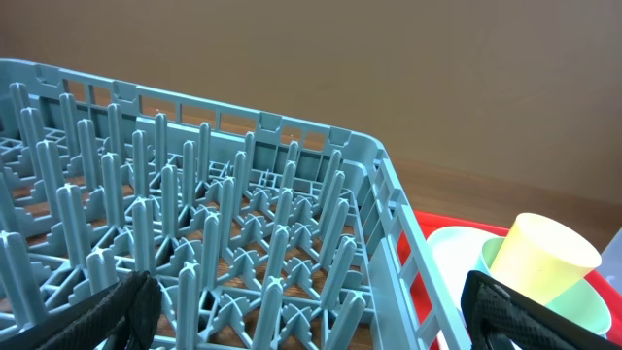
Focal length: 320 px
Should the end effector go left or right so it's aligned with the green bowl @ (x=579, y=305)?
right
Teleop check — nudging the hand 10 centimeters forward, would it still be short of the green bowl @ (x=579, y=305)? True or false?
true
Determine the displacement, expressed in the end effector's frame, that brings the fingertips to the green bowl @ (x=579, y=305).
27.0 centimeters right, then 18.4 centimeters down, then 15.5 centimeters forward
